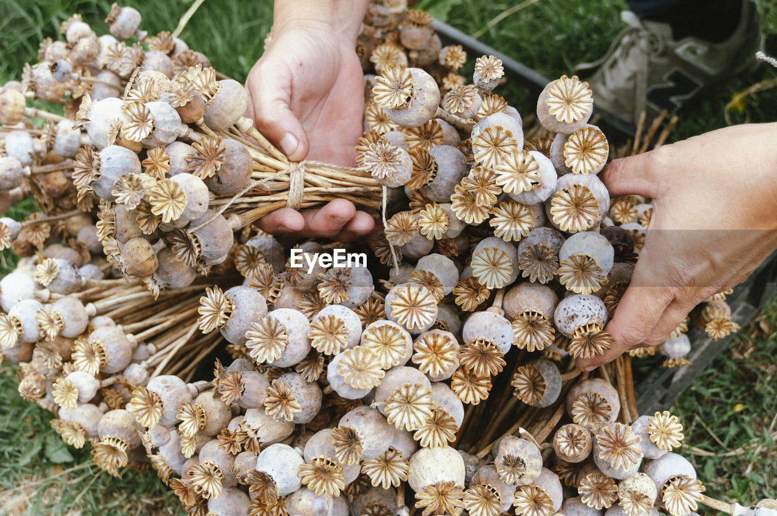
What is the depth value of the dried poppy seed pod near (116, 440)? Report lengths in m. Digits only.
0.584
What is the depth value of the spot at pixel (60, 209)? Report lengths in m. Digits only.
0.691
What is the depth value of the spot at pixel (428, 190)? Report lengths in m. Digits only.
0.544
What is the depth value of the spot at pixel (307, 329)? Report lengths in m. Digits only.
0.512
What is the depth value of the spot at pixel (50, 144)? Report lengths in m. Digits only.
0.652
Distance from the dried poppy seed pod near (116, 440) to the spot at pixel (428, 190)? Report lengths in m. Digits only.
0.300
